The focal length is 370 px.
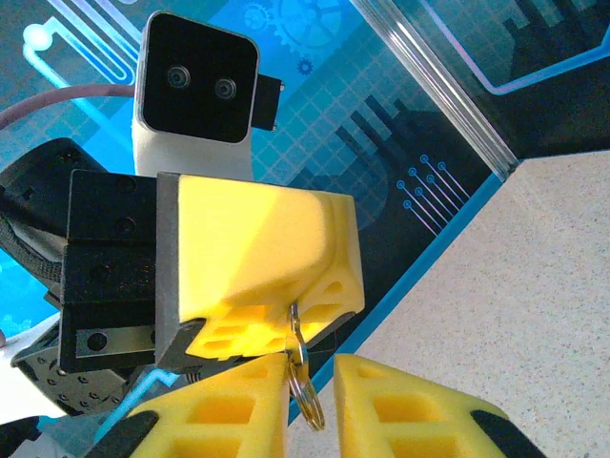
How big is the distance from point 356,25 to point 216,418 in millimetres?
786

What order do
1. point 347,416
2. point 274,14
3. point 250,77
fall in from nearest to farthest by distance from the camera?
1. point 347,416
2. point 250,77
3. point 274,14

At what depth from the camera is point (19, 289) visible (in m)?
0.614

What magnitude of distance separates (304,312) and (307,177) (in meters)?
0.642

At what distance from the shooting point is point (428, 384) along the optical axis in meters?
0.073

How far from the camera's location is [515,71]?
615 millimetres

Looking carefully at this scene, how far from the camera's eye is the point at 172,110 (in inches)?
5.51

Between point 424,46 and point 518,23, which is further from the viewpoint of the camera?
point 424,46

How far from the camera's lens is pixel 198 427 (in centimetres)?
6.0

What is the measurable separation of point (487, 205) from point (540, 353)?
1.196 ft

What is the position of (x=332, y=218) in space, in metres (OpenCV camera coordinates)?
(0.005, -0.003, 0.077)

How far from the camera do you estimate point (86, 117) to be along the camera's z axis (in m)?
0.621

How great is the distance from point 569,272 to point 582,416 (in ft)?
0.613

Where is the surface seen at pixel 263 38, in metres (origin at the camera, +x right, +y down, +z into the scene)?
(-0.079, -0.357, 0.682)

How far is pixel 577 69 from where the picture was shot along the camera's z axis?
0.533 metres

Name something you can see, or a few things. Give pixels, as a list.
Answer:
- dangling key ring (307, 394)

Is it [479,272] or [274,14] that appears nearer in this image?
[479,272]

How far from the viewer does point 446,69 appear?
0.726 metres
